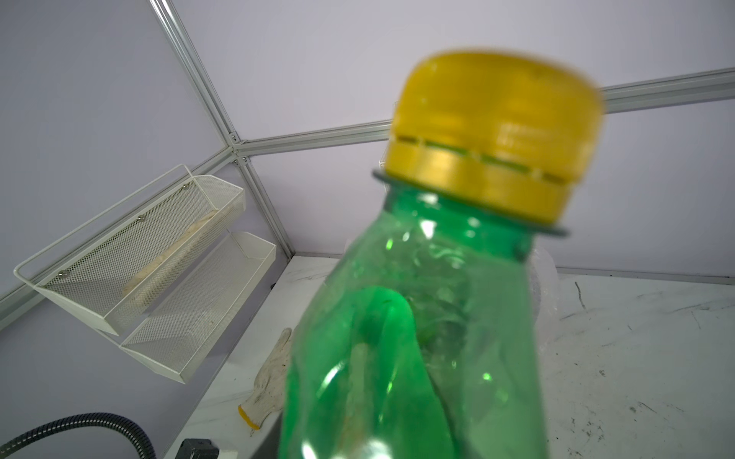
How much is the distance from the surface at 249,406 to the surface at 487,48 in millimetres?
819

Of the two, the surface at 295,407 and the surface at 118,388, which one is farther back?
surface at 118,388

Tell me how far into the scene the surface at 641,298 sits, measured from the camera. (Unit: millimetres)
547

